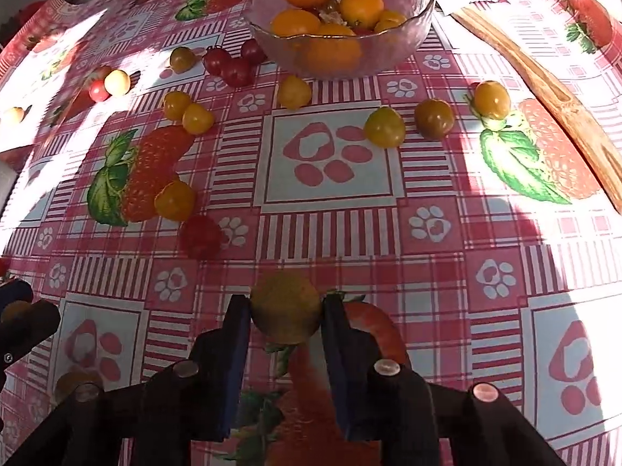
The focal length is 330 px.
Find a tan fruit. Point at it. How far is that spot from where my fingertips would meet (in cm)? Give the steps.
Where the fingertips would meet: at (286, 313), depth ≈ 12.9 cm
Tan fruit: at (284, 300), depth ≈ 10.8 cm
Ahead = object depth - fingertip depth = 10.8 - 12.9 = -2.1 cm
Right of the fingertips ≈ -0.1 cm
Down from the fingertips ≈ -1.1 cm
Straight-line distance = √(ahead² + right² + down²) = √((-2.1)² + (-0.1)² + (-1.1)²) = 2.4 cm
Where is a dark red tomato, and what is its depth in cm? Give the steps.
Position in the image: (200, 234)
Edge pixels: (200, 215), (200, 260)
Span in the image = 260 - 215 = 45 px
Actual span ≈ 2.1 cm
Distance = focal length · actual span / span in the image = 330 · 2.1 / 45 = 15.4 cm
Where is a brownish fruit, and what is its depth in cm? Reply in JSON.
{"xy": [435, 119], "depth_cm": 14.9}
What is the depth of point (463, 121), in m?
0.165
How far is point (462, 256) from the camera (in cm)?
13.4
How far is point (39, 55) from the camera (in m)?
0.428
